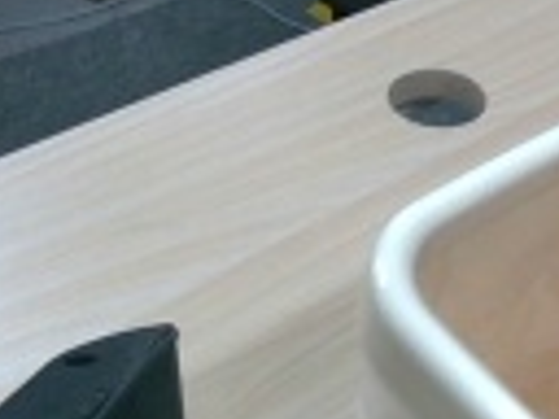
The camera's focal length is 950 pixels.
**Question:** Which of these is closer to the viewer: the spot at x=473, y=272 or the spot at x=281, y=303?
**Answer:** spot at x=473, y=272

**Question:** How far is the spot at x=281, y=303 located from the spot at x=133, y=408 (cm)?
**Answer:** 29.6

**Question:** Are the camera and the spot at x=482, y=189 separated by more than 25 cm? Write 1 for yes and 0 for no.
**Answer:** 0

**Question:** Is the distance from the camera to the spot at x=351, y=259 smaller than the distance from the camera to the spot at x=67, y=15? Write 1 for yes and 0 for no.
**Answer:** 1

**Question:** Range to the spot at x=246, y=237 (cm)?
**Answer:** 41.2

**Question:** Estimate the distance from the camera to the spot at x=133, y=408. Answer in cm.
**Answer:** 8.7

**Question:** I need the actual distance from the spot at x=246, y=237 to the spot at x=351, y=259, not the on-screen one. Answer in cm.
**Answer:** 4.6

